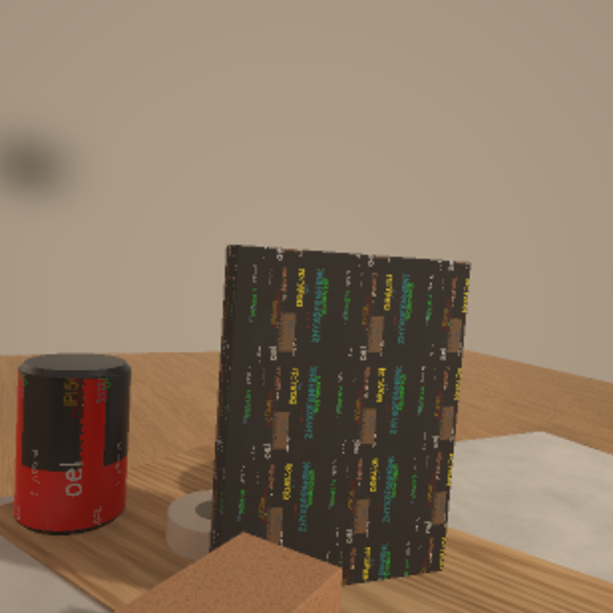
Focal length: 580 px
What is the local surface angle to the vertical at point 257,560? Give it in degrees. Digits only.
90
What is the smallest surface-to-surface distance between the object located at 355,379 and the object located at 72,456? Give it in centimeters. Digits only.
9.4
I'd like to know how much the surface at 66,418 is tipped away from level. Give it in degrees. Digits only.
90
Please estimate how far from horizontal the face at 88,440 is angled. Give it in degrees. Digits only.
90
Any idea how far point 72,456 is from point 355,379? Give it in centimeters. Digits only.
19.1
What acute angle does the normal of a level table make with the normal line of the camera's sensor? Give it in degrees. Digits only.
86
